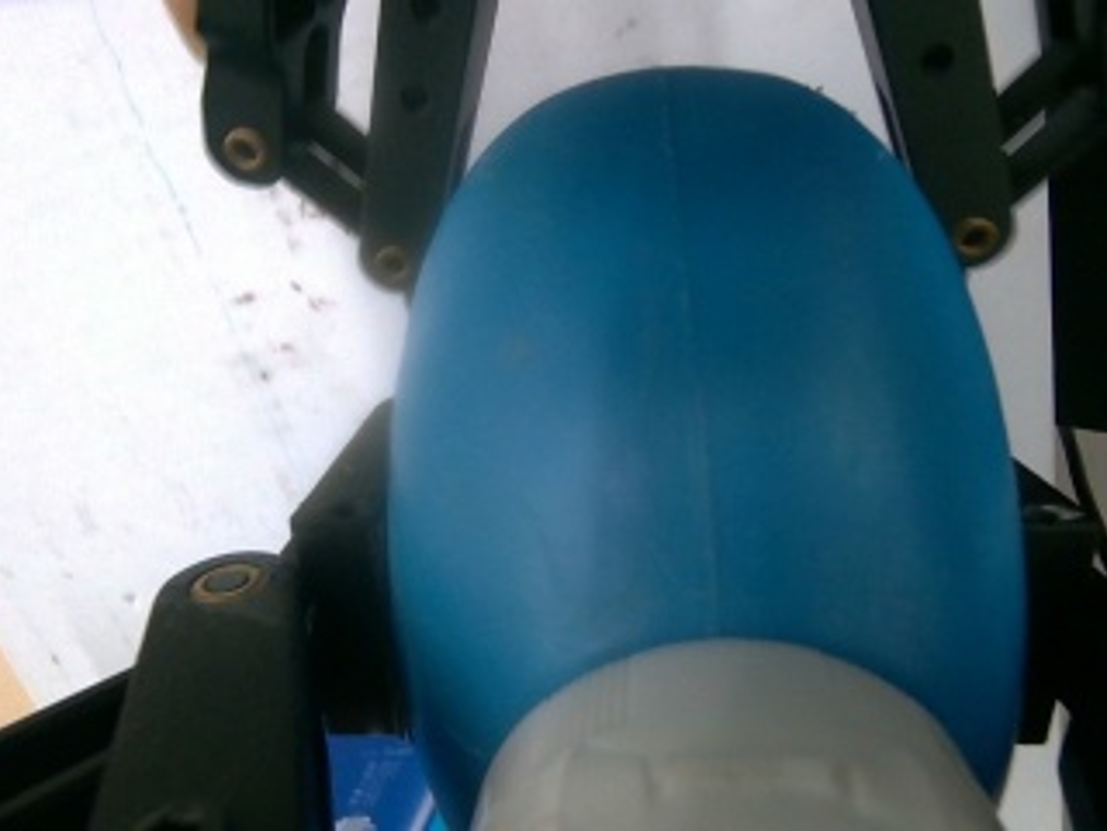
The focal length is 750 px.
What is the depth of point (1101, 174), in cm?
31.7
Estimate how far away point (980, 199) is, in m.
0.080
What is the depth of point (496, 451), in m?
0.068
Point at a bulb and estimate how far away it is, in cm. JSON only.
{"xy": [697, 451], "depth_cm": 6.4}
